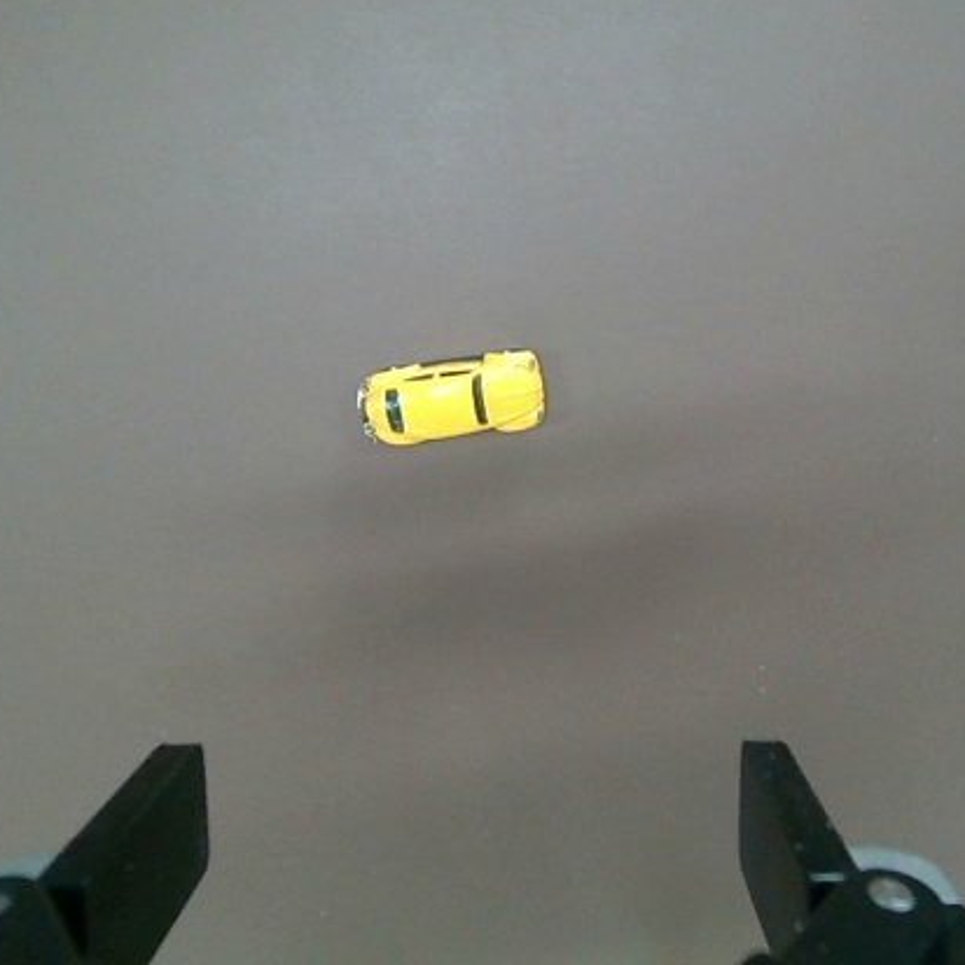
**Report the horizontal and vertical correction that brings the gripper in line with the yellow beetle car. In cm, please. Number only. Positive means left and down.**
(+5, -4)

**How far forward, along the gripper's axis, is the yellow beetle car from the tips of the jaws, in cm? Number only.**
36

